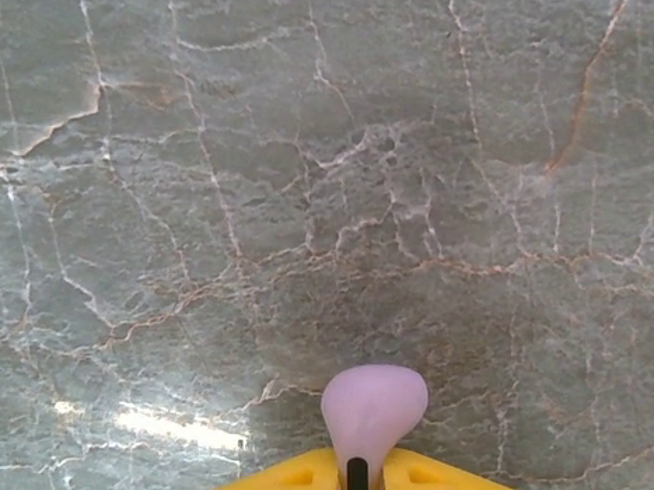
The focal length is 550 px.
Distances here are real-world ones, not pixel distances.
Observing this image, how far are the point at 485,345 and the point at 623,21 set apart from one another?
5.7 centimetres

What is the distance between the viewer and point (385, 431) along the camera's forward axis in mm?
90

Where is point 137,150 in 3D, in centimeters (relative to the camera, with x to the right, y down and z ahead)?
(-3.2, -1.6, 9.6)

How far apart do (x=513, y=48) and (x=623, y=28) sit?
0.058 feet

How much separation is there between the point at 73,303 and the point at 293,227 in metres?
0.04

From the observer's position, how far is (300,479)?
79 millimetres

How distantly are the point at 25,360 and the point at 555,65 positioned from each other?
0.11m

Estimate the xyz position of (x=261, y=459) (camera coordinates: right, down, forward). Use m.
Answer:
(-0.012, 0.040, 0.101)

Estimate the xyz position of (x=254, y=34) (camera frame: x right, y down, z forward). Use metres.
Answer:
(-0.012, -0.034, 0.091)

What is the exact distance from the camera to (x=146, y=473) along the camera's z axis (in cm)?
10.4

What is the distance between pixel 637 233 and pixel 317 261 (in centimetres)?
5.5

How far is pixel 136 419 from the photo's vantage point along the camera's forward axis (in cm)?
10.3

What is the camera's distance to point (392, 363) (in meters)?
0.10

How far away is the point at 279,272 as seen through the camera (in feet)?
0.32

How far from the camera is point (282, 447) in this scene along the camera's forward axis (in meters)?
0.10

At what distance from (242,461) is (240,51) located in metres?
0.07

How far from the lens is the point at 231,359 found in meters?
0.10

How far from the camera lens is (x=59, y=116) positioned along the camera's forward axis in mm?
96
